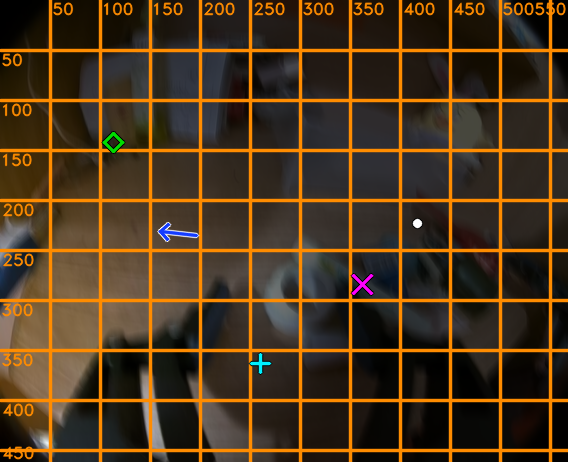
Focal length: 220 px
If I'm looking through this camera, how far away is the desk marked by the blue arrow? Approximately 0.156 m
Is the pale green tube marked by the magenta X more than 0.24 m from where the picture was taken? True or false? False
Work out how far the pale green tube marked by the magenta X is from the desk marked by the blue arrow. Approximately 0.155 m
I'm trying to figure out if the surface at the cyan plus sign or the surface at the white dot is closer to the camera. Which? The surface at the cyan plus sign
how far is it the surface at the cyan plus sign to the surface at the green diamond Approximately 0.326 m
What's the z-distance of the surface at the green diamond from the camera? Approximately 0.221 m
